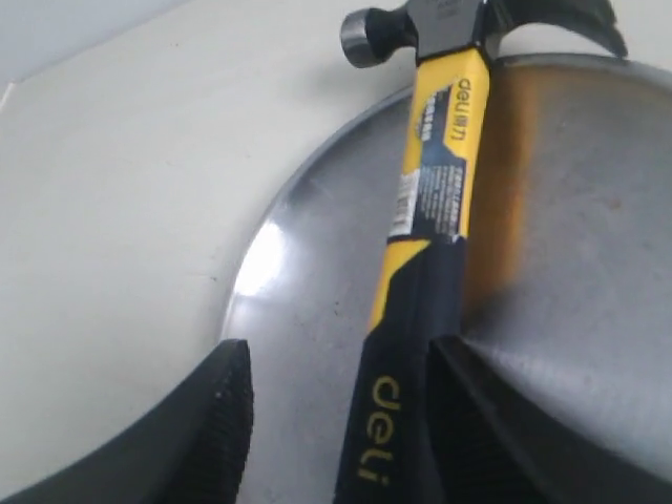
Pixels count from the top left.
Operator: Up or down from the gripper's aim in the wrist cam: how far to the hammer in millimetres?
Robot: Target offset 29 millimetres down.
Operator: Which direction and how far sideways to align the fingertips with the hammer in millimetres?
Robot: Looks like 12 millimetres right.
